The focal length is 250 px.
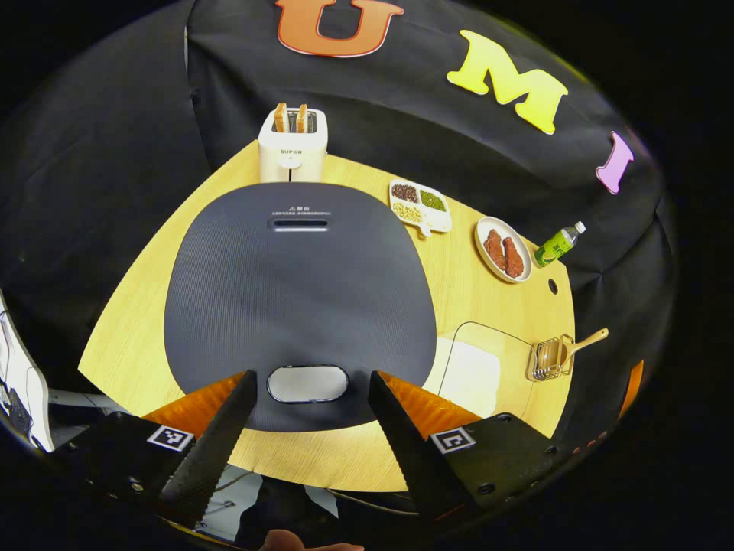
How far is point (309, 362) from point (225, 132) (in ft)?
2.788

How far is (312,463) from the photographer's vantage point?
210 millimetres

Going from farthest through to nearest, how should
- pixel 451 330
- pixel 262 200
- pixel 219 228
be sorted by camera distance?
pixel 451 330
pixel 262 200
pixel 219 228

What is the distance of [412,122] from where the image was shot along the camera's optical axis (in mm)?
509

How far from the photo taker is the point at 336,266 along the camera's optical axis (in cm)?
17.8

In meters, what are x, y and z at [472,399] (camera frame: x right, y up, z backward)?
(0.177, -0.216, -0.313)

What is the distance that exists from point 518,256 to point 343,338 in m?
0.541

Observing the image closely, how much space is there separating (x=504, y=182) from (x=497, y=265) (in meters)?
0.336

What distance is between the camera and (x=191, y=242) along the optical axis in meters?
0.153

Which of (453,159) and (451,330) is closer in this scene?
(451,330)

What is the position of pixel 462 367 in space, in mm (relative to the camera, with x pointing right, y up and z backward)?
(156, -159, -338)

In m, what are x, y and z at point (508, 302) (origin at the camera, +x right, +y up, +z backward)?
(0.301, -0.061, -0.447)

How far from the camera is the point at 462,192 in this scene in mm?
670

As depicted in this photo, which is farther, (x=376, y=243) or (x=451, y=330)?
(x=451, y=330)

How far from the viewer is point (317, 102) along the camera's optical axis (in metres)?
0.490

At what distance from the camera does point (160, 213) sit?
591 millimetres

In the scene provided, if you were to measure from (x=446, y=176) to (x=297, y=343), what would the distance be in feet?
2.230

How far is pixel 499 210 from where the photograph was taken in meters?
0.686

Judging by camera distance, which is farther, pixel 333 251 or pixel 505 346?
pixel 505 346

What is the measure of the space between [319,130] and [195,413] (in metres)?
0.436

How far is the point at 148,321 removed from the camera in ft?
0.777

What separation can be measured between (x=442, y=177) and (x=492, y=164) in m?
0.163

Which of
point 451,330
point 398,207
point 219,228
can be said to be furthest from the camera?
point 398,207
